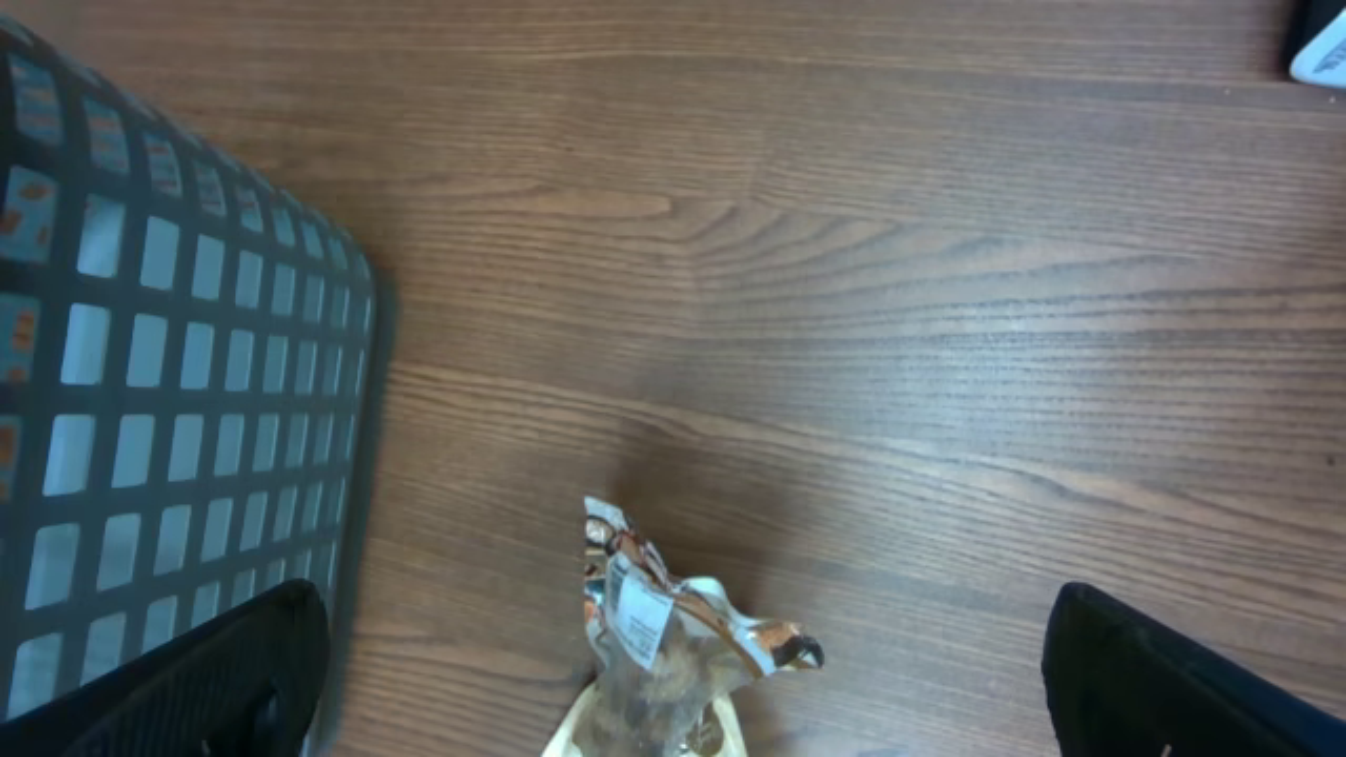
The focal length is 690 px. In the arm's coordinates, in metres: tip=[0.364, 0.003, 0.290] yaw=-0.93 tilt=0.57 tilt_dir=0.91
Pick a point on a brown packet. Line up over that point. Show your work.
Brown packet: at (684, 650)
Where the gripper would land: (760, 487)
Error right in the image ≈ -0.029 m
Error up in the image ≈ -0.068 m
Image right, in the arm's axes = (cos(yaw), sin(yaw)) = (cos(-0.93), sin(-0.93)) = (0.598, -0.802)
Image up, in the arm's axes = (-sin(yaw), cos(yaw)) = (0.802, 0.598)
Move = error right × image right + error up × image up = -0.029 × (0.598, -0.802) + (-0.068) × (0.802, 0.598) = (-0.072, -0.017) m
New position = tip + move = (0.364, 0.003) + (-0.072, -0.017) = (0.292, -0.014) m
Length of the move = √((-0.072)² + (-0.017)²) = 0.074 m
Lined up already (within 0.02 m)? 0.074 ≥ 0.02, so no
